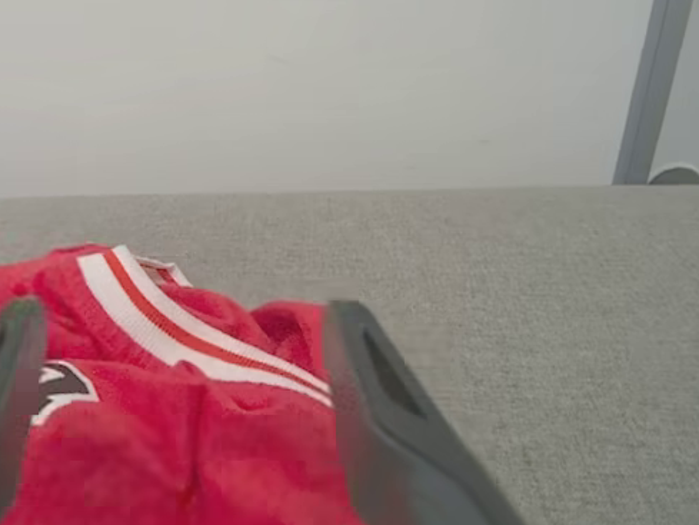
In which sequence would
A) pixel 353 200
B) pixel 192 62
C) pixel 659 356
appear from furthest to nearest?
pixel 192 62
pixel 353 200
pixel 659 356

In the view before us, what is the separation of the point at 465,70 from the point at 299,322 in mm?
421

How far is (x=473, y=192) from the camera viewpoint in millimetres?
407

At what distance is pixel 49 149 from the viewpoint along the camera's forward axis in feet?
1.870

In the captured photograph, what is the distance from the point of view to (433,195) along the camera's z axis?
15.86 inches

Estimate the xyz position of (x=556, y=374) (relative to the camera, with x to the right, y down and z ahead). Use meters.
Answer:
(0.070, 0.039, 0.271)

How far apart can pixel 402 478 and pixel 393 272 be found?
0.823ft

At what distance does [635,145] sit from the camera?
642mm

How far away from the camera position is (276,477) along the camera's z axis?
14.4cm

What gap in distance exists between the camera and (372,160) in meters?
0.610

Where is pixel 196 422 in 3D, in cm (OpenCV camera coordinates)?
(-3.3, 3.5, 15.2)

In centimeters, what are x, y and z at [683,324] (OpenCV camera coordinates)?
(12.5, 2.3, 30.6)

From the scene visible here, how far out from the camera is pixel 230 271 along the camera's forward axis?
31.7cm

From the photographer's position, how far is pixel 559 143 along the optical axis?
620 mm

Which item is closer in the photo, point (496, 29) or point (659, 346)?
point (659, 346)

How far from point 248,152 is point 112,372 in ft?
1.485

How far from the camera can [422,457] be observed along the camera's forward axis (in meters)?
0.080

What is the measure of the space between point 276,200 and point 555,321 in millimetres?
161

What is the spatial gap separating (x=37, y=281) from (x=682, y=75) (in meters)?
0.575

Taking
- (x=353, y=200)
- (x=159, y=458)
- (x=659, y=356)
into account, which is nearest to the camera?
(x=159, y=458)

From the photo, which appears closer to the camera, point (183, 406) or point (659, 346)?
point (183, 406)

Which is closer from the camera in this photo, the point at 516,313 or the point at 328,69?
the point at 516,313

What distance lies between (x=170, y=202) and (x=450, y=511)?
0.332 m
